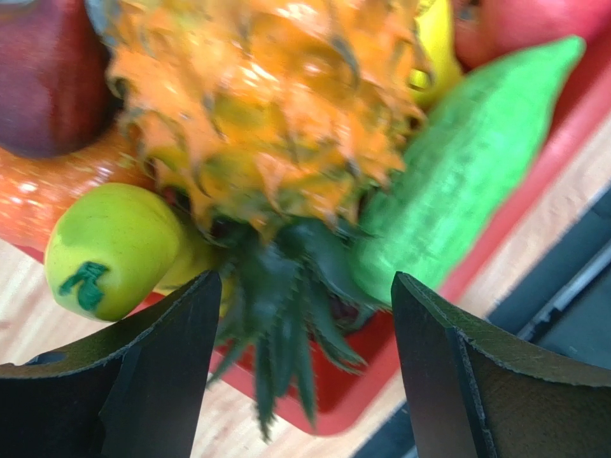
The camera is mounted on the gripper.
Prompt: Now find how far the orange pineapple at (269, 105) is from the point at (269, 166). Measure in metres.
Response: 0.016

Prompt: Based on this photo, what's the distance between the yellow-green fruit at (111, 248) and the green cucumber at (470, 162)? Measure in metres.
Response: 0.128

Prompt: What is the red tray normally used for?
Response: Holding or carrying things

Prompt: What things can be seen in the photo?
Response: A red tray holds a toy pineapple, a long green item, a yellow-green fruit, a dark red fruit and other colourful toy produce, with dark gripper jaws in front and a light wood-look surface below.

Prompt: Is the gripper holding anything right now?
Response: No, the gripper's jaws are open and nothing is held between them.

